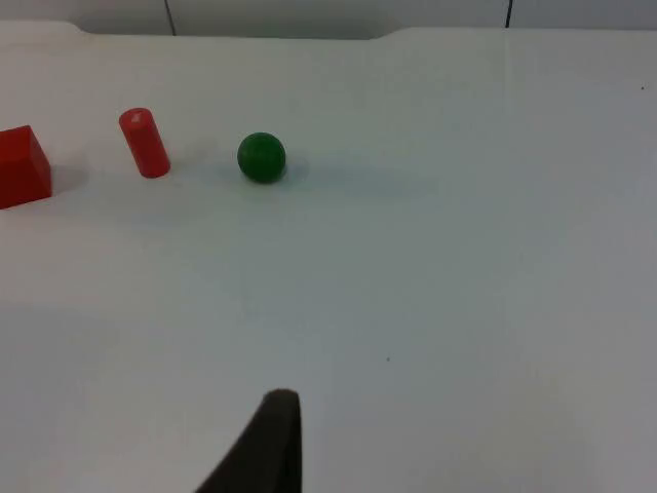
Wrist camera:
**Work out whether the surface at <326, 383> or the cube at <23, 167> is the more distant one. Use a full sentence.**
As for the surface at <326, 383> and the cube at <23, 167>, the farther away is the cube at <23, 167>.

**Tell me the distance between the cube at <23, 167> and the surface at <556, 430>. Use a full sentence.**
A straight line from the cube at <23, 167> to the surface at <556, 430> would be 47.4 cm long.

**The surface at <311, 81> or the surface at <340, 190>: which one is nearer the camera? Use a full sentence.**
Between the surface at <311, 81> and the surface at <340, 190>, the one closer to the camera is the surface at <340, 190>.

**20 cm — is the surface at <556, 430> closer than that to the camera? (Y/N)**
N

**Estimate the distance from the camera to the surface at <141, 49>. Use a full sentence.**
The scene depth at the surface at <141, 49> is 74.1 cm.

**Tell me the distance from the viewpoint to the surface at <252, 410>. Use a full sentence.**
The camera is separated from the surface at <252, 410> by 42.8 cm.

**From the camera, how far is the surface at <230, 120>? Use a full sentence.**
The z-distance from the camera to the surface at <230, 120> is 64.3 cm.

